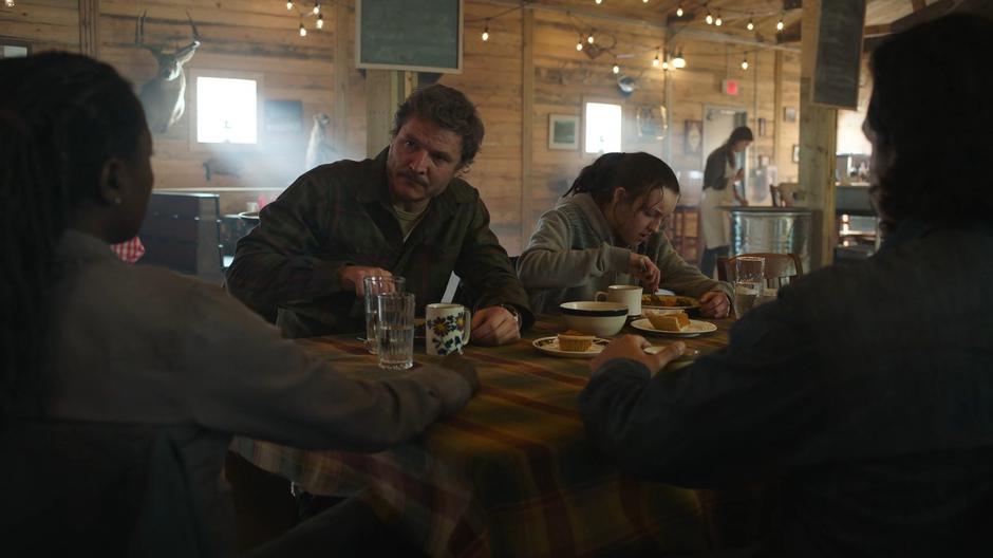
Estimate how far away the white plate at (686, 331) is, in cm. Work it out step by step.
Opposite edges: (631, 327), (717, 329)
True size ≈ 23.1 cm
Size in the image = √((717 − 631)² + (329 − 327)²) = 86 px
Focal length ≈ 810 px
Distance from the camera = focal length × true size / size in the image = 810 × 23.1 / 86 = 217.6 cm
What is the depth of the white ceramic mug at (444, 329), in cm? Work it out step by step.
Opposite edges: (447, 303), (447, 355)
True size ≈ 11.5 cm
Size in the image = 355 − 303 = 52 px
Distance from the camera = focal length × true size / size in the image = 810 × 11.5 / 52 = 179.1 cm
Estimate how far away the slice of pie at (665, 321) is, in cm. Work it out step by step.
Opposite edges: (648, 321), (688, 319)
True size ≈ 10.7 cm
Size in the image = √((688 − 648)² + (321 − 319)²) = 40 px
Distance from the camera = focal length × true size / size in the image = 810 × 10.7 / 40 = 216.7 cm
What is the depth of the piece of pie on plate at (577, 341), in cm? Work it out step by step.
Opposite edges: (557, 341), (593, 343)
True size ≈ 8.3 cm
Size in the image = √((593 − 557)² + (343 − 341)²) = 36 px
Distance from the camera = focal length × true size / size in the image = 810 × 8.3 / 36 = 186.8 cm
